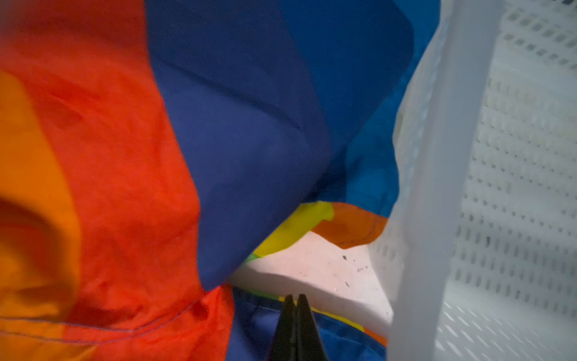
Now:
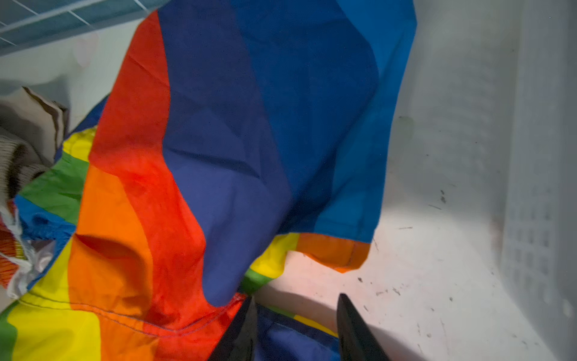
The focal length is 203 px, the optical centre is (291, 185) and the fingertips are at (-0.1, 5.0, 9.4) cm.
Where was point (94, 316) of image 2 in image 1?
out of view
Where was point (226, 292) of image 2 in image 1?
[222, 273]
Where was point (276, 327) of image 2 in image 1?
[261, 312]
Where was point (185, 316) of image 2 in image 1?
[158, 307]
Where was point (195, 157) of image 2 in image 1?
[208, 83]
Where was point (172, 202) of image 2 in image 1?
[140, 144]
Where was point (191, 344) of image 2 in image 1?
[148, 347]
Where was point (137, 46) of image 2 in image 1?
out of view
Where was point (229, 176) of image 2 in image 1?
[261, 120]
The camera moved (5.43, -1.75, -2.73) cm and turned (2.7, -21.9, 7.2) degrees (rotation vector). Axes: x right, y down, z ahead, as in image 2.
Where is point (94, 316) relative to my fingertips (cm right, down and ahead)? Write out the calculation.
Same point in image 1: out of view, so can't triangulate
Estimated depth ≈ 16.8 cm
Right of the camera ≈ -16.4 cm
Down from the camera ≈ 10.1 cm
From the fingertips = (right, down, depth) - fingertips = (-16.4, 10.1, 16.8) - (-0.1, 5.0, 9.4) = (-16.3, 5.1, 7.4) cm
Between the fingers? no
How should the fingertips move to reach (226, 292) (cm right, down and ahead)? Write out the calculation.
Same point in image 1: (222, 273)
Lens distortion: small
Without the rotation = (222, 273) rotated by (-2.7, 21.9, -7.2) degrees = (313, 284)
Shift in x = 313 - 226 = 87 px
Pixels from centre = 313 - 291 = 22 px
Depth = (focal length × move right - pixels from centre × move ahead) / shift = (203 × 5.43 - 22 × (-2.73)) / 87 = (1102.29 - (-60.06)) / 87 = 1162.35 / 87 = 13.4 cm
Right of the camera ≈ -4.3 cm
Down from the camera ≈ 6.6 cm
From the fingertips = (right, down, depth) - fingertips = (-4.3, 6.6, 13.4) - (-0.1, 5.0, 9.4) = (-4.2, 1.6, 4.0) cm
Between the fingers? no
